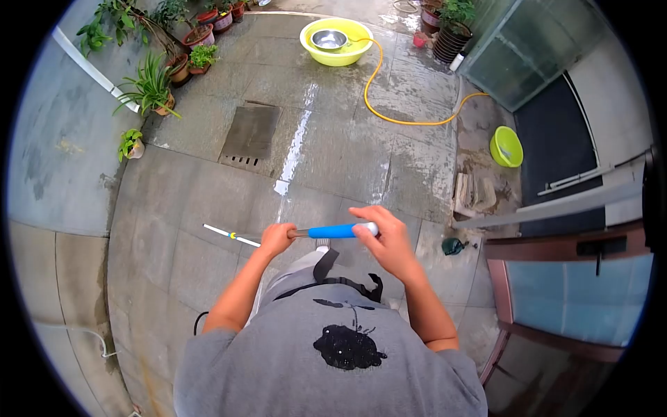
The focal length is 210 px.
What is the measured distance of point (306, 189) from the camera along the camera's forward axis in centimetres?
148.7

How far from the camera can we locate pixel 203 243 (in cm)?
135.5

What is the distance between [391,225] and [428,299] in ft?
0.50

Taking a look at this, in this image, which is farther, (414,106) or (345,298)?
(414,106)

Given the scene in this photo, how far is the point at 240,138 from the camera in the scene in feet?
5.05

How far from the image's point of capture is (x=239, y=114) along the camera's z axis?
1.58 meters

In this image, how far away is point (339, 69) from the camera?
1712 mm

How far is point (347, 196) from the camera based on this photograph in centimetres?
146.4

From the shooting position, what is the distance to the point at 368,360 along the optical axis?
0.21 metres

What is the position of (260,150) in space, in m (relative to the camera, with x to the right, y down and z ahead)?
(-0.554, -0.351, 1.523)

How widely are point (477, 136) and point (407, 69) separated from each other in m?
0.94

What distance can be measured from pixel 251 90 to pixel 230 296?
1811 mm

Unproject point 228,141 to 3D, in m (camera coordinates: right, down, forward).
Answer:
(-0.867, -0.457, 1.555)

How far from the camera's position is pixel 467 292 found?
1.33m

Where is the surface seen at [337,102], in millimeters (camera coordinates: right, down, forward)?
(27, -769, 1626)

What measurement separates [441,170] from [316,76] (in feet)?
4.38

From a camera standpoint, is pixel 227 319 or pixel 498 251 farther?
pixel 498 251

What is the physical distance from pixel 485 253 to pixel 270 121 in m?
2.11

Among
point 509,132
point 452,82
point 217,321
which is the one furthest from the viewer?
point 452,82

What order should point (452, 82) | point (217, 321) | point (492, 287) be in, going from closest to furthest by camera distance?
point (217, 321) < point (492, 287) < point (452, 82)

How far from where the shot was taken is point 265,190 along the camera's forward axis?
147.3 cm

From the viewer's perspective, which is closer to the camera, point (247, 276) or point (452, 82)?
point (247, 276)

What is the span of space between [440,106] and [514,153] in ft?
2.94
